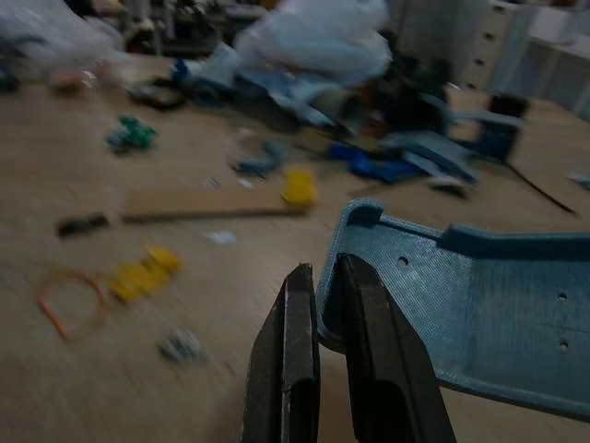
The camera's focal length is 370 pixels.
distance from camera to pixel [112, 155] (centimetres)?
Roughly 35.4 centimetres.
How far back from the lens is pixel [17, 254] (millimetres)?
Roughly 227 millimetres.
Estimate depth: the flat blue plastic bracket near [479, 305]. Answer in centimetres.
Roughly 12.4 centimetres.
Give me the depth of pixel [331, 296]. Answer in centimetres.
Roughly 10.2 centimetres.
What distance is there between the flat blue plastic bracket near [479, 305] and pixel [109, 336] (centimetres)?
Roughly 16.5 centimetres.
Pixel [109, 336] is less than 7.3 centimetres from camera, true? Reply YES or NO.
NO.
